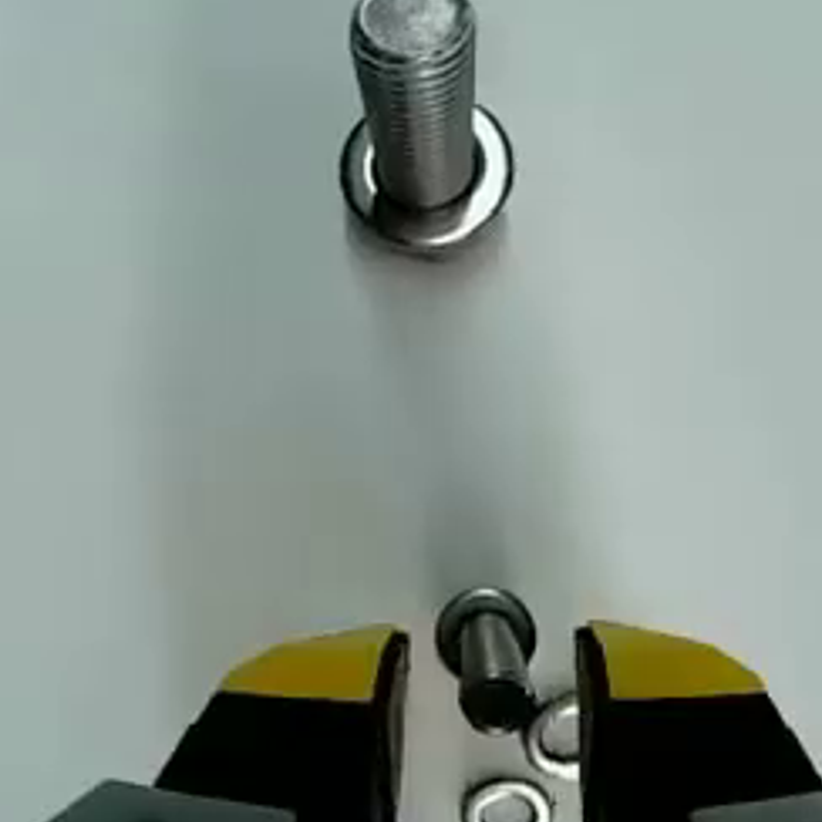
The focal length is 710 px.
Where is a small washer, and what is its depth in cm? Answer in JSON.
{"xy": [496, 793], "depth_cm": 12.9}
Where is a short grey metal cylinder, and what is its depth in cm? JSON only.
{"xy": [412, 25], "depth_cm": 10.1}
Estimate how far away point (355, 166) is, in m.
0.153
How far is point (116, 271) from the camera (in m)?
0.163
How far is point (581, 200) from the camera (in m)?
0.166
